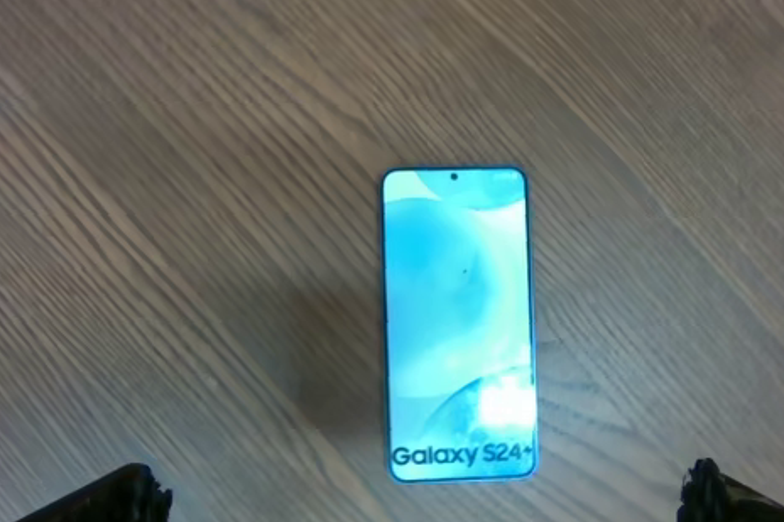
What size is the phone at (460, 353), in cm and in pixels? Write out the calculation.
Actual span ≈ 15.8 cm
Edge pixels: (456, 168), (463, 481)
Span in pixels = √((463 - 456)² + (481 - 168)²) = 313 px
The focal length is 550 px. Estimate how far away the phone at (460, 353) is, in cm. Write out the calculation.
Depth = focal length × actual span / span in pixels = 550 × 15.8 / 313 = 27.8 cm
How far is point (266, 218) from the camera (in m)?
0.281
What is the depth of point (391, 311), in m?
0.275
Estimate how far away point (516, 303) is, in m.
0.279
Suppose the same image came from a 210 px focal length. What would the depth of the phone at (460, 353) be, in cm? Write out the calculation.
Depth = focal length × actual span / span in pixels = 210 × 15.8 / 313 = 10.6 cm
